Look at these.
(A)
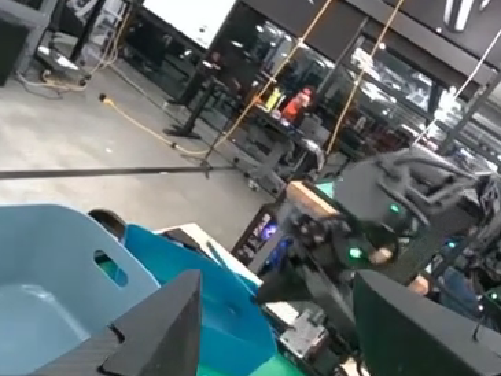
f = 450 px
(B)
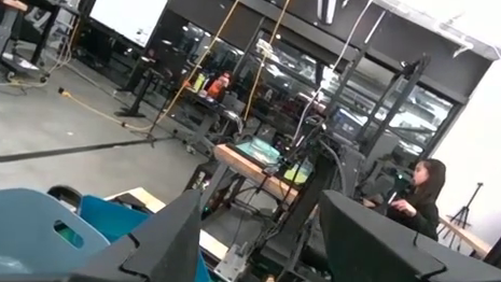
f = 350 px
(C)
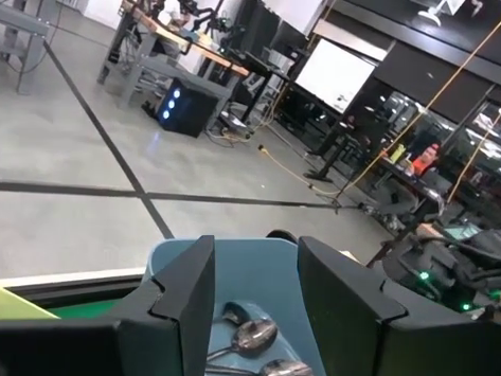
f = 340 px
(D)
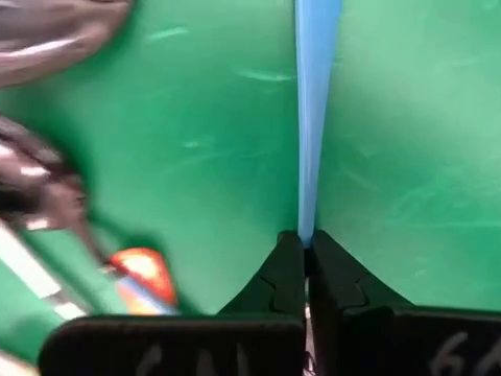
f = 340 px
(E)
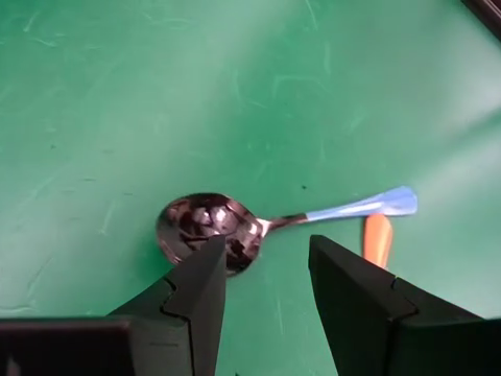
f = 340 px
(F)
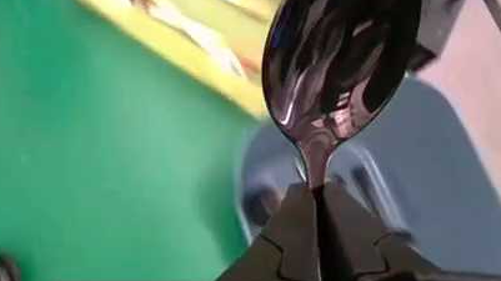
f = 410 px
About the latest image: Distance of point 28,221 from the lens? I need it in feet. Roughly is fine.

1 foot

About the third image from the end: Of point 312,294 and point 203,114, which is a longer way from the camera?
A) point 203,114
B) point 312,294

A) point 203,114

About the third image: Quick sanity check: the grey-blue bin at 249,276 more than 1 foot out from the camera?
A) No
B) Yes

B) Yes

